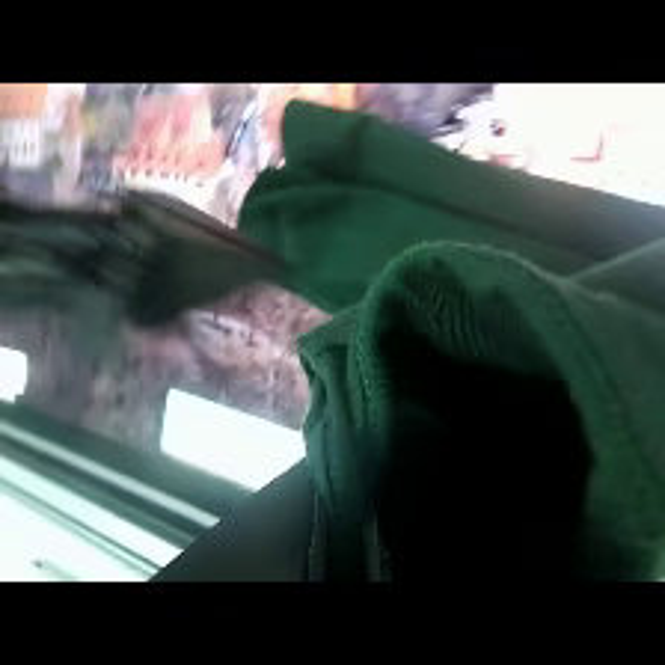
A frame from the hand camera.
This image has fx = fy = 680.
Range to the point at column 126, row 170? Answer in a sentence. That's 68.1 centimeters.
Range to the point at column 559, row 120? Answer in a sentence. That's 40.8 centimeters.
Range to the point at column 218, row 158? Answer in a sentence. That's 59.8 centimeters.
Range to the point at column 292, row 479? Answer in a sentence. That's 14.3 centimeters.
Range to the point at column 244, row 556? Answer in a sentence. That's 10.7 centimeters.
